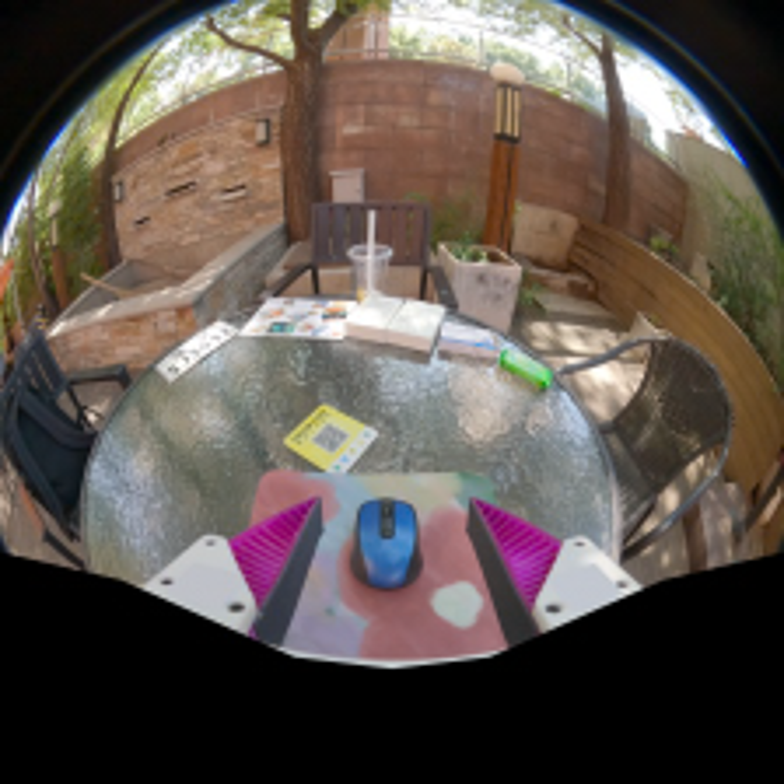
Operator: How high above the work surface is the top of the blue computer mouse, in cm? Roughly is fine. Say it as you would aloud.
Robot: four centimetres
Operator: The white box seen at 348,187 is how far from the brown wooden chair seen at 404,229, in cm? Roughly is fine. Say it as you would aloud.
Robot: two hundred seven centimetres
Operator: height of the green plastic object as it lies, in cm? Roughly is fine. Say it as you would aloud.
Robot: two centimetres
